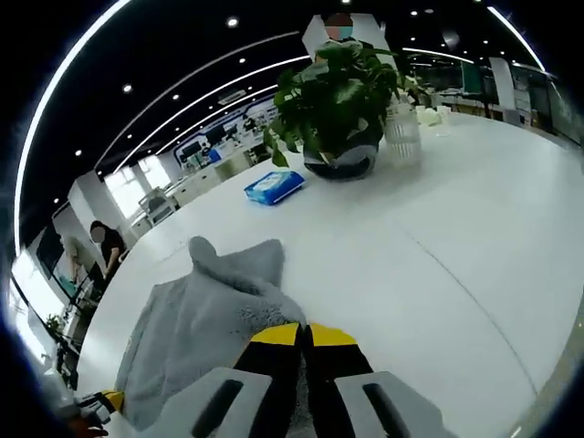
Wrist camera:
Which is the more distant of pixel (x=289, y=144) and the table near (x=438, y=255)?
pixel (x=289, y=144)
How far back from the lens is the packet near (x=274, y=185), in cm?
45.0 cm
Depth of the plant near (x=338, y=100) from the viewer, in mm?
254 mm
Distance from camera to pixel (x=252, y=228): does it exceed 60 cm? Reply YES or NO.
NO
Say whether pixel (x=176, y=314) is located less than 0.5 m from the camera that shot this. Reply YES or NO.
YES
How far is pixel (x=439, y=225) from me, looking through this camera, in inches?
8.3 in
